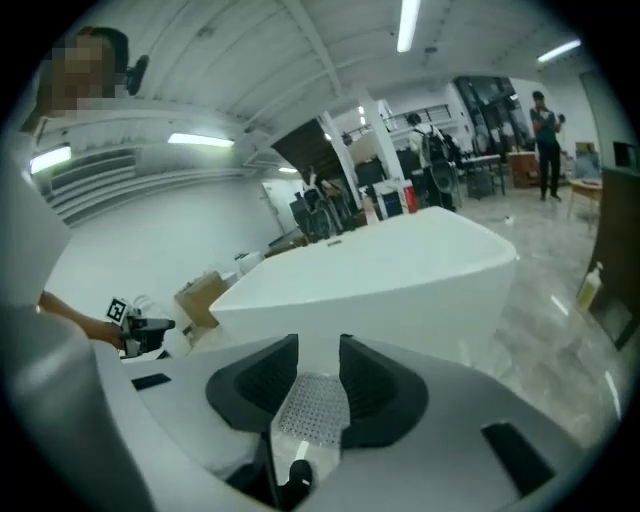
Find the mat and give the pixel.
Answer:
(314, 408)

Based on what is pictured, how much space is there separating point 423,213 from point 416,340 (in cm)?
75.4

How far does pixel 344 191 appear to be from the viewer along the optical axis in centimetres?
331.1

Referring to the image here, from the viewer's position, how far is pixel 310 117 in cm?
245.9

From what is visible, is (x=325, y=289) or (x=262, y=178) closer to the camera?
(x=325, y=289)

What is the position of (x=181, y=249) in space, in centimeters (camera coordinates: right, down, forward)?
(-253.8, -16.6, 222.2)

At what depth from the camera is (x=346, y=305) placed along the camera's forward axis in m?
0.489

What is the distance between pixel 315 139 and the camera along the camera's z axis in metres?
3.151

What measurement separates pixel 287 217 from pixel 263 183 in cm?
150.8

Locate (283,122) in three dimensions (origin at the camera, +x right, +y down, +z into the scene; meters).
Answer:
(-0.773, -2.942, 2.579)

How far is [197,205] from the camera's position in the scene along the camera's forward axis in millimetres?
2597

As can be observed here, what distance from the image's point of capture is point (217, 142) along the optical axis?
5.940 ft

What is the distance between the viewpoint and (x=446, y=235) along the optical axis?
52.2 centimetres

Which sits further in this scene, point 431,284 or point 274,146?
point 274,146

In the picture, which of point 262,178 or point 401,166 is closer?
point 401,166

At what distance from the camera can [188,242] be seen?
7.761 feet

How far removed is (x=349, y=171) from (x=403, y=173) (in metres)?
1.114

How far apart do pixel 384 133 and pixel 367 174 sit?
0.875 m
